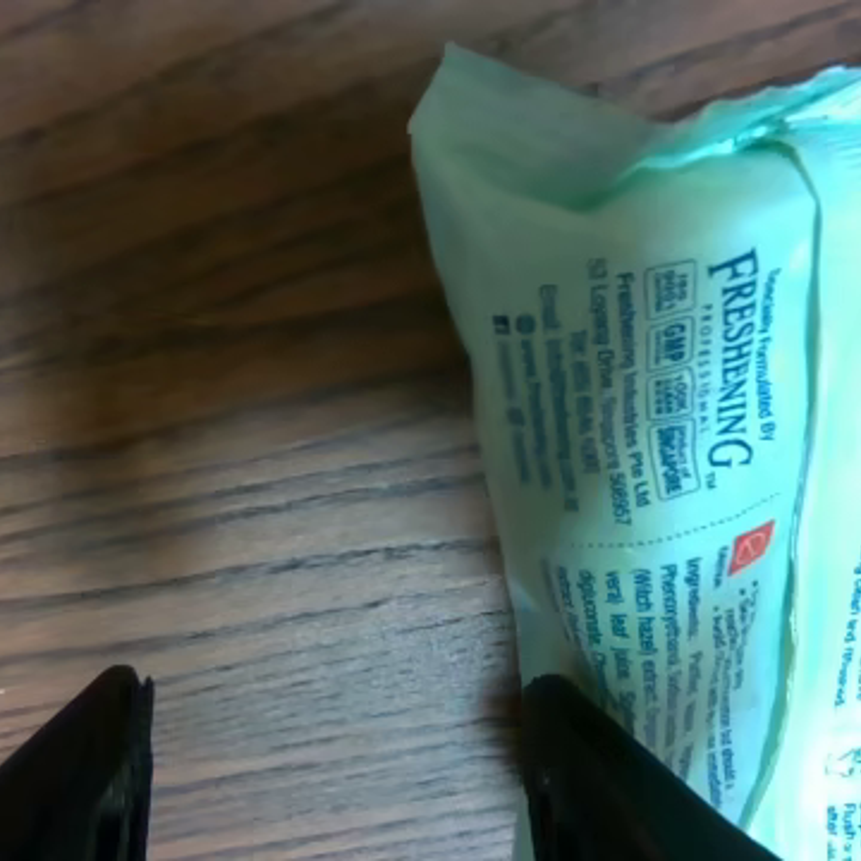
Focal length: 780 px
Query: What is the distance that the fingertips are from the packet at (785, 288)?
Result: 68 mm.
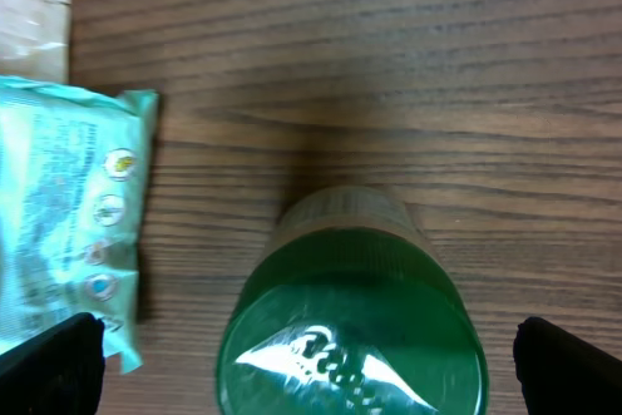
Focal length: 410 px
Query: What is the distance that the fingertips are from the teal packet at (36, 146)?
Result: 112 mm.
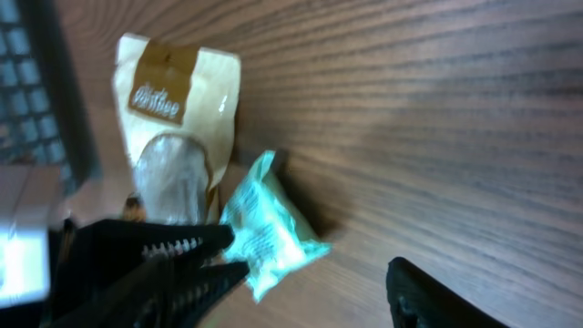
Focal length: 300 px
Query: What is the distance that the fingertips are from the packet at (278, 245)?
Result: 99 mm.
